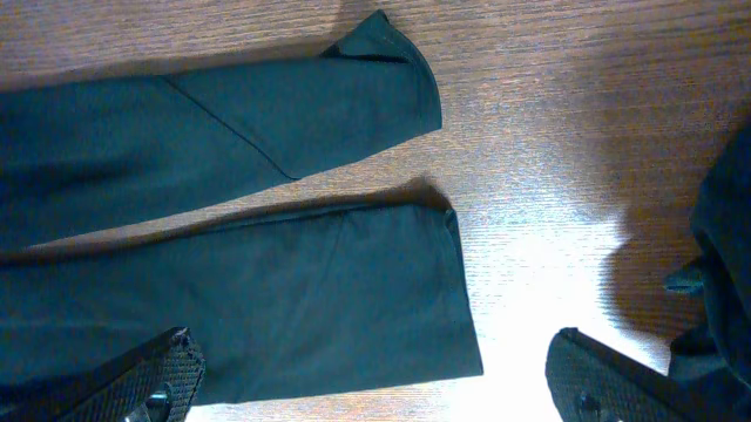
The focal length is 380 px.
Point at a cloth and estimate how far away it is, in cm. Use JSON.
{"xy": [132, 150], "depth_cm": 23.4}
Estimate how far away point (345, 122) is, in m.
0.214
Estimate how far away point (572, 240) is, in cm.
22.8
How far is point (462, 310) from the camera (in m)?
0.246
